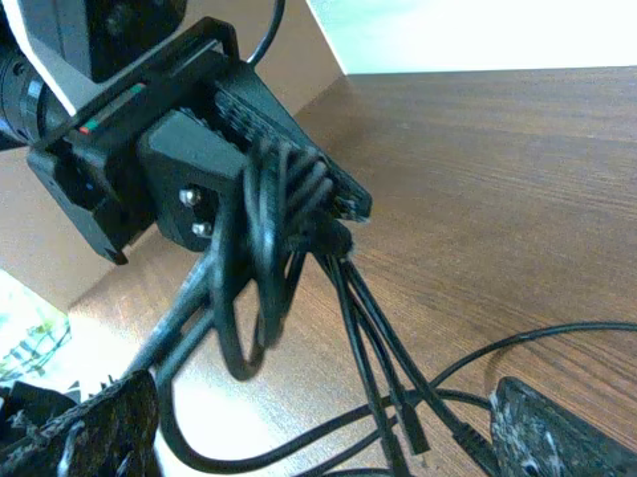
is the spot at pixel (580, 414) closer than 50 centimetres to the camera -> Yep.
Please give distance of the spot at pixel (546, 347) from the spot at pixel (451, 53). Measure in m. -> 0.583 metres.
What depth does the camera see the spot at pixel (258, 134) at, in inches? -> 6.5 inches.
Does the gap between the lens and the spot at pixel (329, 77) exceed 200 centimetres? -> Nope.
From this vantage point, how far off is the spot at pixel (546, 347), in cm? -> 33.8 centimetres.
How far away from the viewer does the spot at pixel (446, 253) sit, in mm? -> 464 millimetres.
